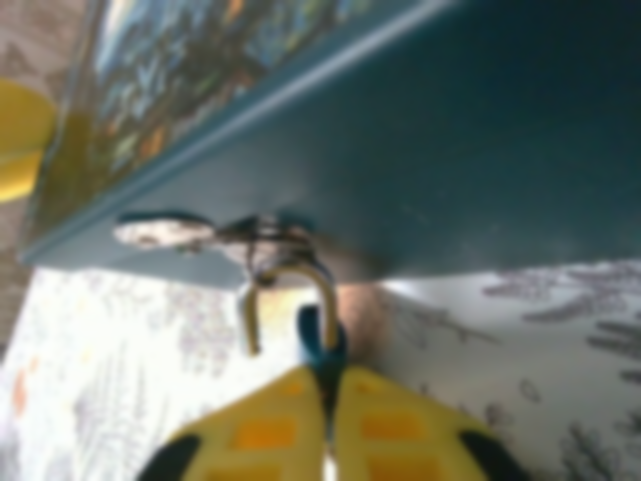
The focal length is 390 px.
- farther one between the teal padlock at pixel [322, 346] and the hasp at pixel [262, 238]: the teal padlock
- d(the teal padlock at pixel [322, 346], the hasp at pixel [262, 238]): 34 mm
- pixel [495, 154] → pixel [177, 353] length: 178 mm
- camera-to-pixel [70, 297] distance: 351 mm
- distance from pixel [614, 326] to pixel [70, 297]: 399 mm
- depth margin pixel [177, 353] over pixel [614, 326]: 113 mm
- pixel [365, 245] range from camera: 78 mm
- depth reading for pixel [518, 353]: 81 mm
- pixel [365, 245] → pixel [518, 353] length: 40 mm
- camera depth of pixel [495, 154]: 43 mm
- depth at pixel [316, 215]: 64 mm
